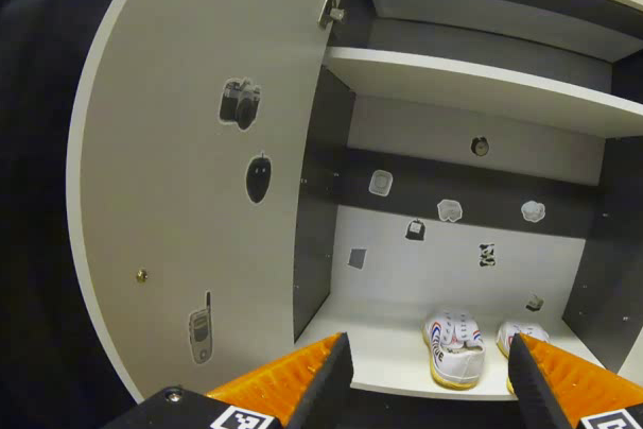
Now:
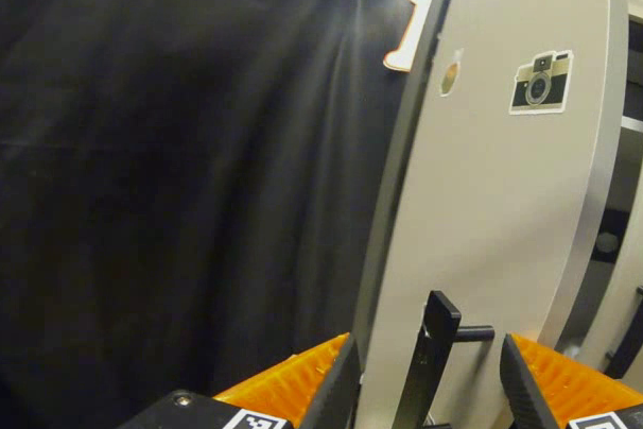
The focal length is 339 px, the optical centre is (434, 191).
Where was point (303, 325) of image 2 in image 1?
hidden
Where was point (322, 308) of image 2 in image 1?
hidden
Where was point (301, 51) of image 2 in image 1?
hidden
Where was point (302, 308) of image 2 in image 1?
hidden
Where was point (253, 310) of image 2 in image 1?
hidden
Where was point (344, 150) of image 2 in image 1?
hidden
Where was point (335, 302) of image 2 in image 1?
hidden
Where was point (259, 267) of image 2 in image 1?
hidden
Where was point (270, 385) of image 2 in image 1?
on the gripper
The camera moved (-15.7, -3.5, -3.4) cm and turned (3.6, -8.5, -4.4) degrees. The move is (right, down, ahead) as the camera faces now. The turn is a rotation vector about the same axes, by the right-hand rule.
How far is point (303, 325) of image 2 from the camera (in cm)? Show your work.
In image 1: hidden, so can't triangulate
Estimated depth ≈ 73.9 cm
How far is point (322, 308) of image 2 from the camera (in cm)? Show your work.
In image 1: hidden, so can't triangulate
Estimated depth ≈ 77.4 cm
